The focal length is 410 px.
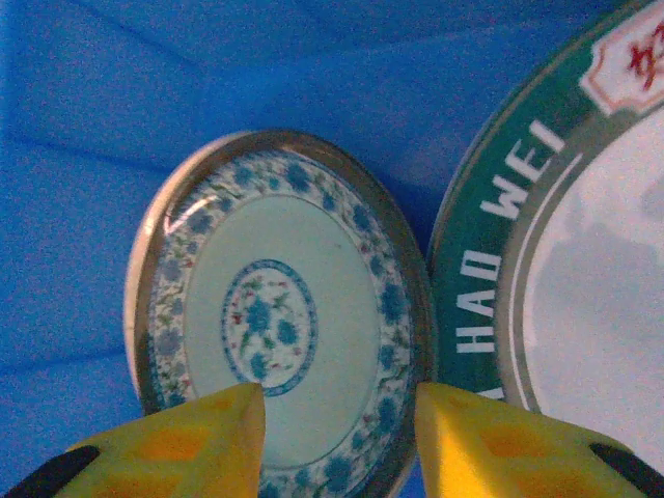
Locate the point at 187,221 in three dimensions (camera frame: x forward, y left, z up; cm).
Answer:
(16.2, 5.8, 1.3)

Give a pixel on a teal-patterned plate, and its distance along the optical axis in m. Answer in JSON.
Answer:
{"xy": [280, 322], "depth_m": 0.156}

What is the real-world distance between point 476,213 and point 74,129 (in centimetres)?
16.9

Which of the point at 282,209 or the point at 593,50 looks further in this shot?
the point at 282,209

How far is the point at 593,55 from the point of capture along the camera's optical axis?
0.346 ft

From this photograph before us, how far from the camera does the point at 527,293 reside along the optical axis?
4.94 inches

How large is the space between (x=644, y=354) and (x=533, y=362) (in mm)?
29

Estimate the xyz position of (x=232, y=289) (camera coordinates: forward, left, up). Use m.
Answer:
(0.164, 0.041, -0.015)

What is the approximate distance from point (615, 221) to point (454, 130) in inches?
2.48

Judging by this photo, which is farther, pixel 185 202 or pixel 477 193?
pixel 185 202

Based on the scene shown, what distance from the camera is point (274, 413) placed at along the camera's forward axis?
15.1 cm

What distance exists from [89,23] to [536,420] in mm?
212

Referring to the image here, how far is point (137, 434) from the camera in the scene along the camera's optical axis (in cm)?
6.8

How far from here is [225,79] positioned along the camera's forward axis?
8.42 inches

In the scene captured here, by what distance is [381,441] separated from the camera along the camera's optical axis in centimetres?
12.9

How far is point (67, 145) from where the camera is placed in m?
0.17

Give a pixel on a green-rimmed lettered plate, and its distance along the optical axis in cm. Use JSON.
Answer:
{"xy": [560, 259], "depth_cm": 12.3}

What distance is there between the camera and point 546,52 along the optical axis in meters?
0.14

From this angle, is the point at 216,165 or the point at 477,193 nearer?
the point at 477,193
